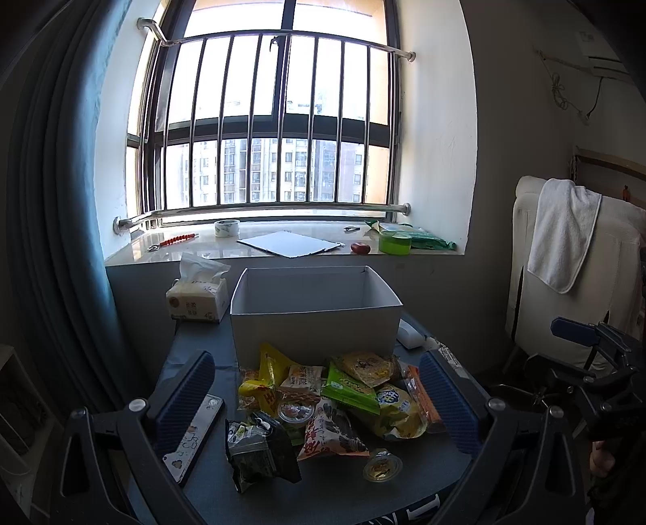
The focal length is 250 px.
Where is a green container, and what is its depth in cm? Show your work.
Location: (393, 243)
Edges: (378, 242), (411, 244)
Apparent size = √((411 − 378)² + (244 − 242)²) = 33 px
Real size ≈ 9.9 cm
Depth = focal length × real size ÷ apparent size = 250 × 9.9 ÷ 33 = 75.0 cm
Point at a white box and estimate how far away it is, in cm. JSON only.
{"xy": [315, 314], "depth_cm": 38.9}
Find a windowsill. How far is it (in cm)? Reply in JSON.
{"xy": [212, 246], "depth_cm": 70.9}
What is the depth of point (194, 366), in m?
0.088
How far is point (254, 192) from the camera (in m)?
0.987
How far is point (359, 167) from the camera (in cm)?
103.4
